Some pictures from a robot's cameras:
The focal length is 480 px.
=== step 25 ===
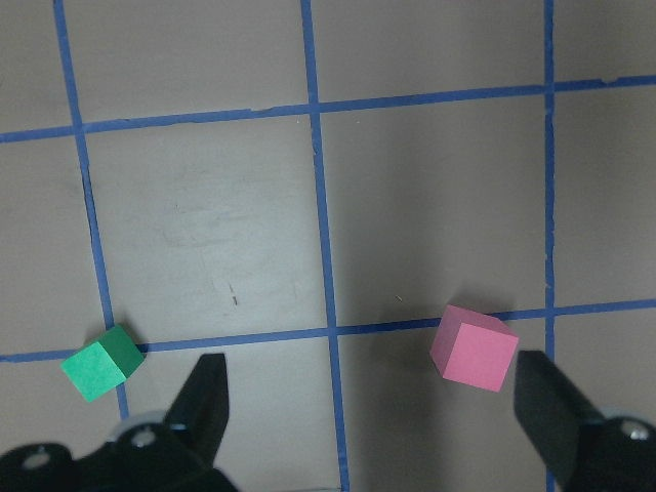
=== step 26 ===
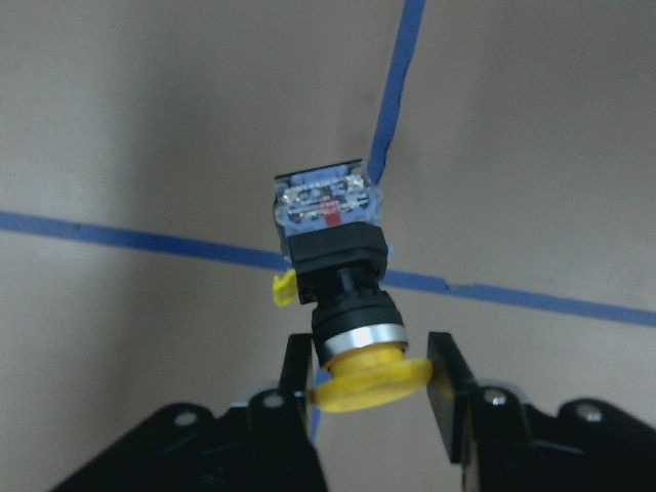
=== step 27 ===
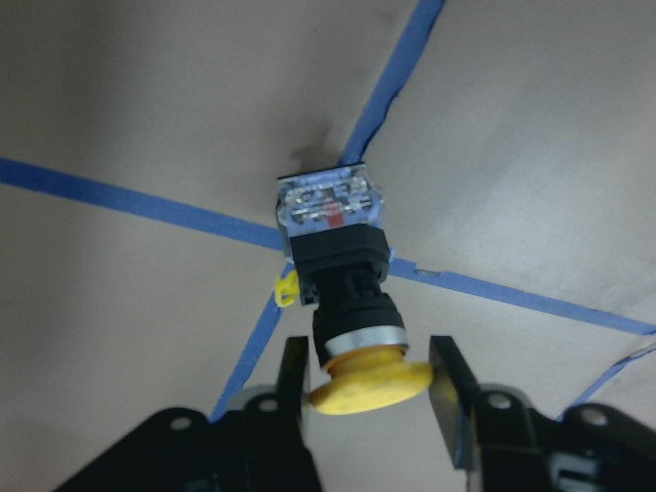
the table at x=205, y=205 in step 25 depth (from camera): 50.1 centimetres.
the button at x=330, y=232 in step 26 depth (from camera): 15.5 centimetres.
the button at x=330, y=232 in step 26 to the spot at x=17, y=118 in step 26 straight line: 17.0 centimetres.
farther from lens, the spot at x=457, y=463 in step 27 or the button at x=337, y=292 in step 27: The button at x=337, y=292 in step 27.
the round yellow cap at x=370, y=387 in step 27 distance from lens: 13.1 centimetres.
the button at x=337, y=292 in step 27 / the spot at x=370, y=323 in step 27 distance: 1.6 centimetres.
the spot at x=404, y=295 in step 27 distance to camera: 21.9 centimetres.
